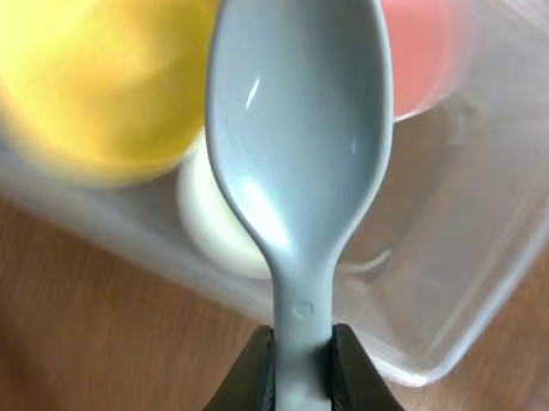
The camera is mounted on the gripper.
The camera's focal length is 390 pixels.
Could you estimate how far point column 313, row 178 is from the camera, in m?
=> 0.086 m
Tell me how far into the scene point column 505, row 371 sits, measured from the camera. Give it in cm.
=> 30.4 cm
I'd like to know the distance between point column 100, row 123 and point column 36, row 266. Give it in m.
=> 0.122 m
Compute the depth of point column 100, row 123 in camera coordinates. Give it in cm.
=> 23.7 cm
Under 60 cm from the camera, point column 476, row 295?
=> Yes
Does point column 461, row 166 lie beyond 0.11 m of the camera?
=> Yes
